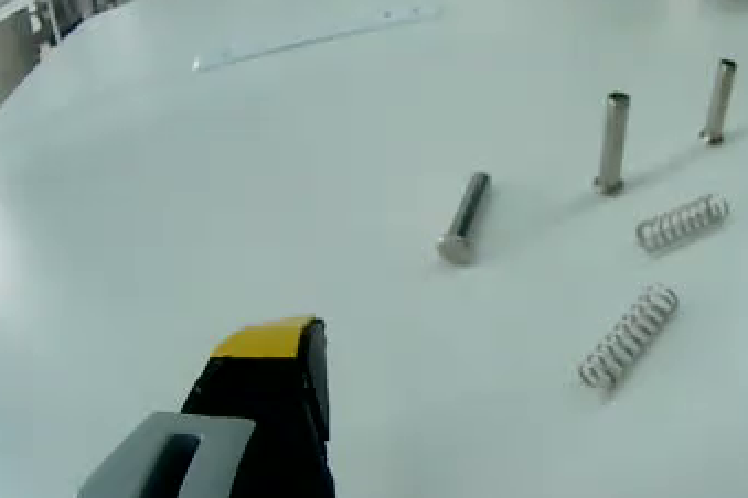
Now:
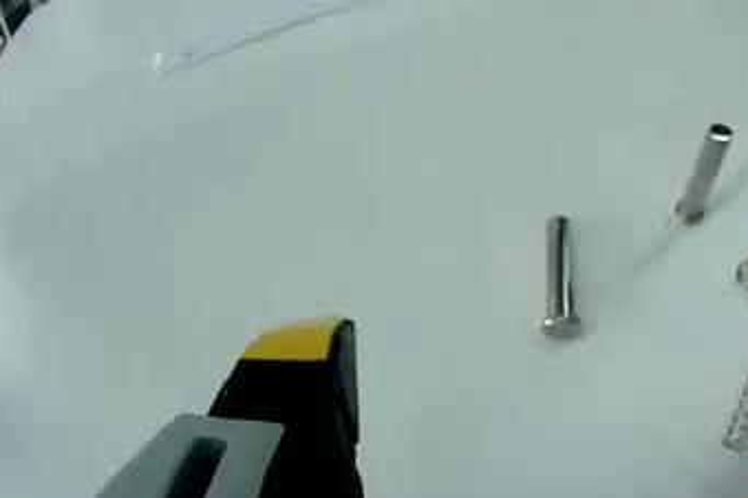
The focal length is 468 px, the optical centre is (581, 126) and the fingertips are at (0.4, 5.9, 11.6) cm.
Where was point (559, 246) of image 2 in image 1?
[476, 195]
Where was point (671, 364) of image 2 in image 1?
[551, 298]
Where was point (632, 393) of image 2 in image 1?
[505, 314]
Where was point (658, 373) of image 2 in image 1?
[535, 303]
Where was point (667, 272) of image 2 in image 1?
[573, 230]
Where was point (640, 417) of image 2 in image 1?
[506, 335]
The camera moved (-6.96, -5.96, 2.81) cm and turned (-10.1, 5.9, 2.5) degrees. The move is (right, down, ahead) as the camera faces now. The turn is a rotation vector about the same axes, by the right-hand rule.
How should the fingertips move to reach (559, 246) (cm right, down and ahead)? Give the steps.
In image 1: (476, 195)
Lens distortion: small
Without the rotation = (476, 195) rotated by (10.1, -5.9, -2.5) degrees = (427, 118)
Disparity in x = 427 − 559 = -132 px
Pixels from centre = 427 − 581 = -154 px
Depth = (focal length × move right − pixels from centre × move ahead) ÷ disparity = (468 × (-6.96) − (-154) × 2.81) ÷ (-132) = (-3257.28 − (-432.74)) ÷ (-132) = -2824.54 ÷ (-132) = 21.4 cm
Right of the camera = (x − centre x) × depth ÷ focal length = (559 − 581) × 21.4 ÷ 468 = -1.0 cm
Down from the camera = (y − centre y) × depth ÷ focal length = (246 − 126) × 21.4 ÷ 468 = 5.5 cm
From the fingertips = (right, down, depth) − fingertips = (-1.0, 5.5, 21.4) − (0.4, 5.9, 11.6) = (-1.4, -0.4, 9.8) cm
Would closing now pinch that exact spot? no
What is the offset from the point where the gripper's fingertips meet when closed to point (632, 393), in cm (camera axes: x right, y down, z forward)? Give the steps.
In image 1: (505, 314)
Lens distortion: significant, but it mostly cancels in the depth
Without the rotation = (505, 314) rotated by (10.1, -5.9, -2.5) degrees = (466, 230)
Disparity in x = 466 − 632 = -166 px
Pixels from centre = 466 − 581 = -115 px
Depth = (focal length × move right − pixels from centre × move ahead) ÷ disparity = (468 × (-6.96) − (-115) × 2.81) ÷ (-166) = (-3257.28 − (-323.15)) ÷ (-166) = -2934.13 ÷ (-166) = 17.7 cm
Right of the camera ≈ 2.2 cm
Down from the camera ≈ 11.5 cm
From the fingertips = (right, down, depth) − fingertips = (2.2, 11.5, 17.7) − (0.4, 5.9, 11.6) = (1.8, 5.6, 6.1) cm
Would closing now pinch that exact spot? no
